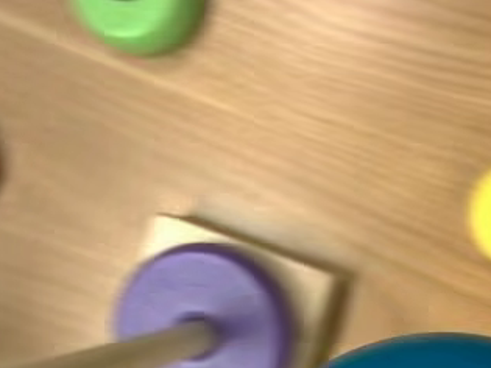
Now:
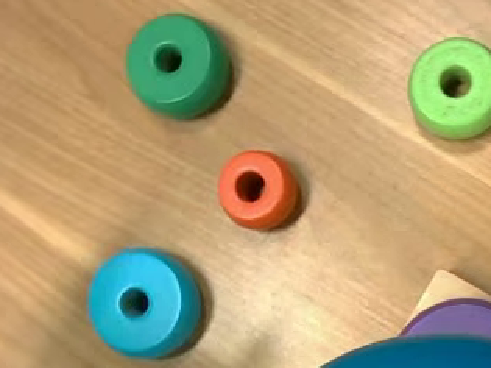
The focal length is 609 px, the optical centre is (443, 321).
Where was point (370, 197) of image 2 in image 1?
[73, 144]
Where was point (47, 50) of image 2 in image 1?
out of view
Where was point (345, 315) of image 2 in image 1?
[78, 286]
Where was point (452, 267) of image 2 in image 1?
[185, 208]
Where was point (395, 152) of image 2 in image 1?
[88, 83]
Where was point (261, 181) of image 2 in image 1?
out of view
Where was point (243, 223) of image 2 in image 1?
out of view
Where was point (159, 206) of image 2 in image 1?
out of view
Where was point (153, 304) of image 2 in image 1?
out of view
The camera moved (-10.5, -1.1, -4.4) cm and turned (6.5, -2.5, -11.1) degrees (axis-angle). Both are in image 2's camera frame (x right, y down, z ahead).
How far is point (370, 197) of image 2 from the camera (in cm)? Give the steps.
In image 1: (73, 144)
Lens distortion: too large to triangulate
Depth by eye ≈ 34.4 cm
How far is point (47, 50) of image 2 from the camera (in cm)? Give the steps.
In image 1: out of view, so can't triangulate
Depth by eye ≈ 36.6 cm
